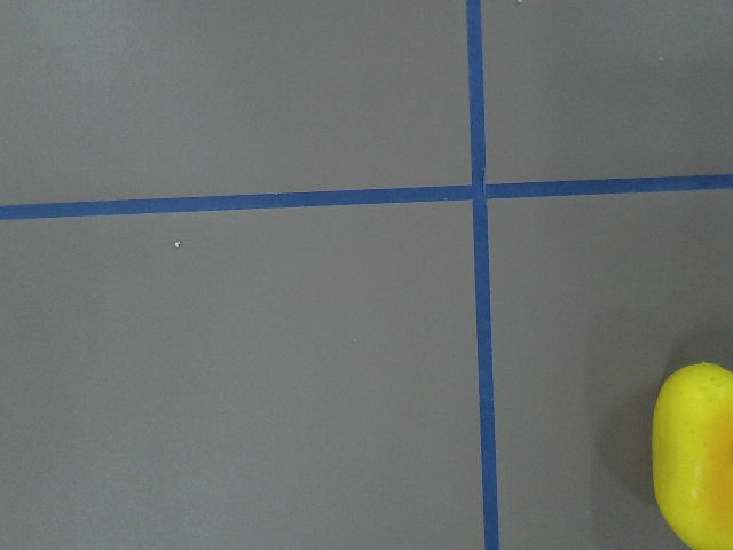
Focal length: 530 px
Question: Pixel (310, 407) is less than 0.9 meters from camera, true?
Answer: Yes

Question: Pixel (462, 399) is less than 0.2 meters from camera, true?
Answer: No

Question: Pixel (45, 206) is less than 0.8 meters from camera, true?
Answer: Yes

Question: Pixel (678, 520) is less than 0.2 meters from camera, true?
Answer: No

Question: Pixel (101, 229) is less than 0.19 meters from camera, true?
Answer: No

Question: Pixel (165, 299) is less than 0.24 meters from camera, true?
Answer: No

